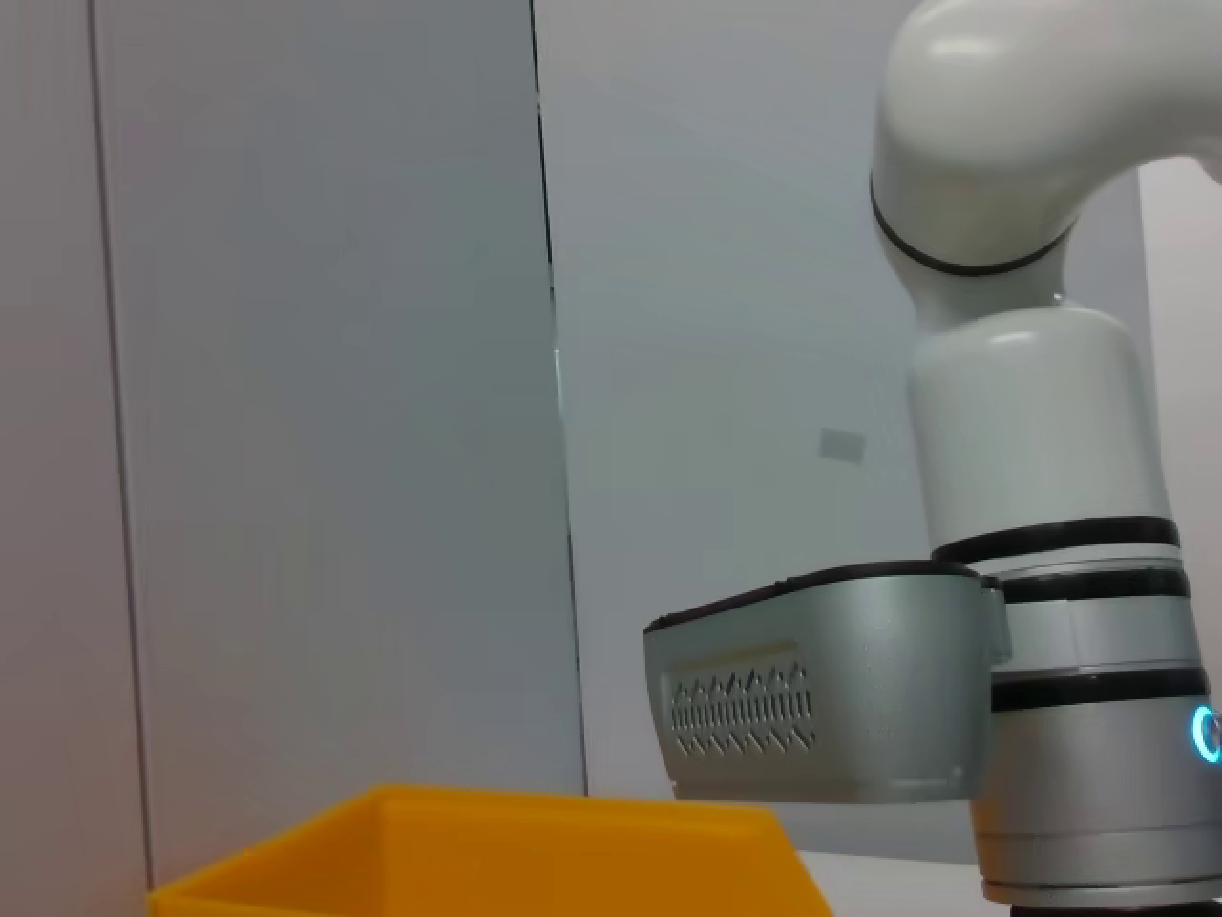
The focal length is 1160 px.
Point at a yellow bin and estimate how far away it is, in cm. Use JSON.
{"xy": [405, 851], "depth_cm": 51.4}
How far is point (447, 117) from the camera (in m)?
0.754
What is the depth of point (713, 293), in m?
0.842
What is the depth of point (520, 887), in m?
0.492
